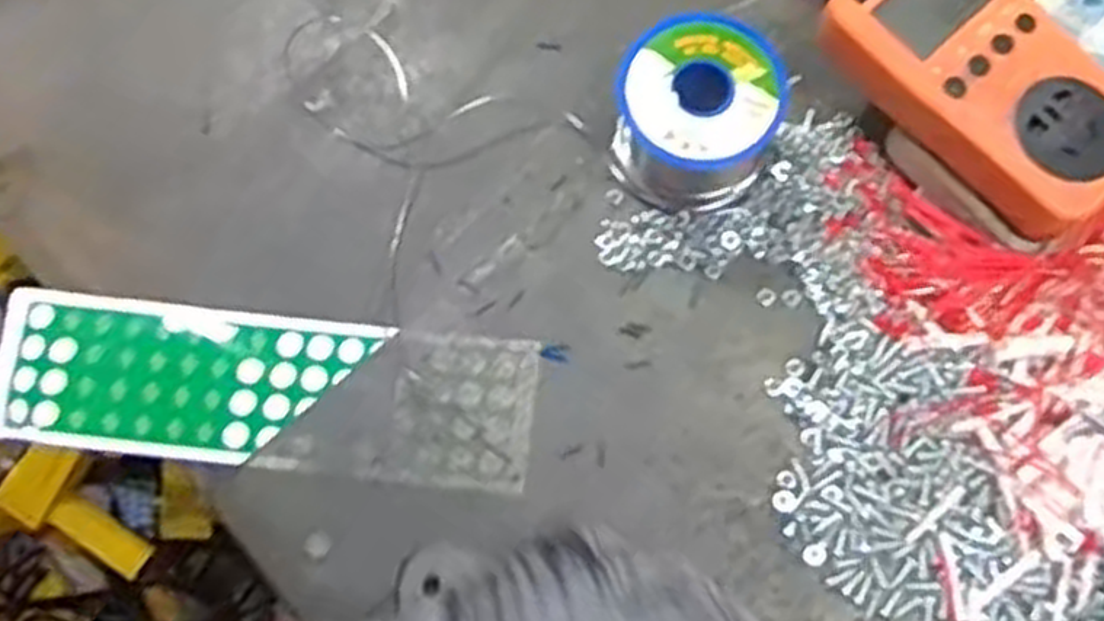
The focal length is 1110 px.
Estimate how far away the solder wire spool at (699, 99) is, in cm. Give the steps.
Endpoints: (699, 12), (699, 211)
Actual size ≈ 8.2 cm
Apparent size = 211 - 12 = 199 px
Depth = focal length * actual size / apparent size = 1110 * 8.2 / 199 = 45.7 cm
